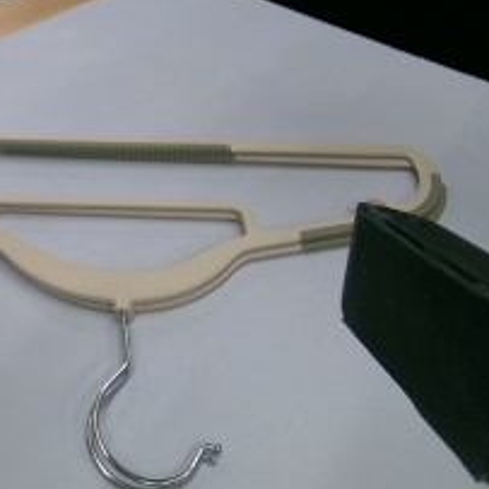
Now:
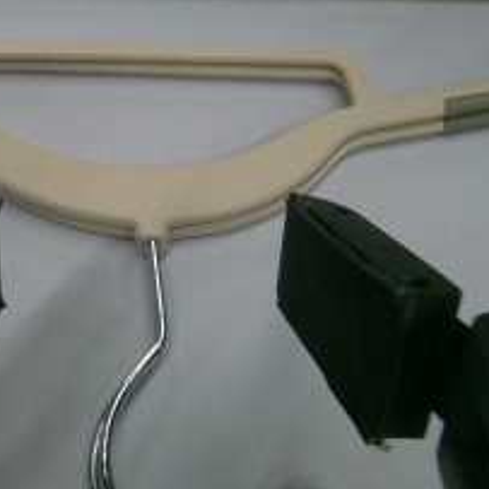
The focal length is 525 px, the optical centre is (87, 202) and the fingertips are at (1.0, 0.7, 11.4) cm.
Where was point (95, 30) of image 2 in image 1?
[92, 187]
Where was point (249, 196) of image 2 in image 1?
[180, 287]
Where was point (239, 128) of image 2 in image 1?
[178, 248]
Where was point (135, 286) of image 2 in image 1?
[113, 338]
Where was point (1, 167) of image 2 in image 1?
[36, 269]
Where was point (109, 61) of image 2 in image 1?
[101, 207]
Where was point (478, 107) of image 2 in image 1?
[321, 235]
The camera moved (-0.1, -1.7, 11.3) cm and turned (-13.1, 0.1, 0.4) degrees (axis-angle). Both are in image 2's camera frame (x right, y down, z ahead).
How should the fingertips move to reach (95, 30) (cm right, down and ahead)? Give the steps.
Same point in image 1: (92, 187)
Lens distortion: small
With the camera's turn undone = (92, 187) rotated by (13.1, -0.1, -0.4) degrees = (91, 64)
Shift in y = 64 - 30 = 34 px
Pixels from centre = 64 - 202 = -138 px
Depth = (focal length · move down - pixels from centre · move ahead) / shift = (525 · (-1.7) - (-138) · 11.3) / 34 = (-892.5 - (-1559.4)) / 34 = 666.9 / 34 = 19.6 cm
Right of the camera = (x - centre x) · depth / focal length = (95 - 87) · 19.6 / 525 = 0.3 cm
Down from the camera = (y - centre y) · depth / focal length = (30 - 202) · 19.6 / 525 = -6.4 cm
Offset = (right, down, depth) - fingertips = (0.3, -6.4, 19.6) - (1.0, 0.7, 11.4) = (-0.7, -7.1, 8.2) cm
Is that point where the fingertips would close? no
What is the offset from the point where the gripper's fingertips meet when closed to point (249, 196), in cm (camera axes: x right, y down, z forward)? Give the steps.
Same point in image 1: (180, 287)
Lens distortion: small
With the camera's turn undone = (180, 287) rotated by (13.1, -0.1, -0.4) degrees = (178, 166)
Shift in x = 178 - 249 = -71 px
Pixels from centre = 178 - 87 = 91 px
Depth = (focal length · move right - pixels from centre · move ahead) / shift = (525 · (-0.1) - 91 · 11.3) / (-71) = (-52.5 - 1028.3) / (-71) = -1080.8 / (-71) = 15.2 cm
Right of the camera = (x - centre x) · depth / focal length = (249 - 87) · 15.2 / 525 = 4.7 cm
Down from the camera = (y - centre y) · depth / focal length = (196 - 202) · 15.2 / 525 = -0.2 cm
Offset = (right, down, depth) - fingertips = (4.7, -0.2, 15.2) - (1.0, 0.7, 11.4) = (3.7, -0.9, 3.8) cm
Is that point where the fingertips would close? no
